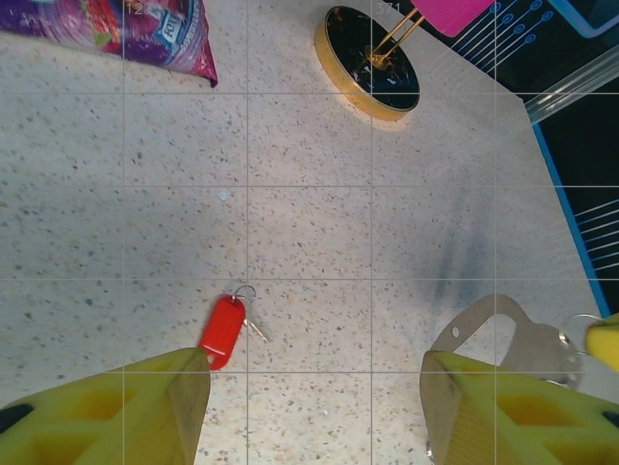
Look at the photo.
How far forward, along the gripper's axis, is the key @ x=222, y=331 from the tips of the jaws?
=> about 4.6 in
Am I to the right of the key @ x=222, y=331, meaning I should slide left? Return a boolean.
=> true
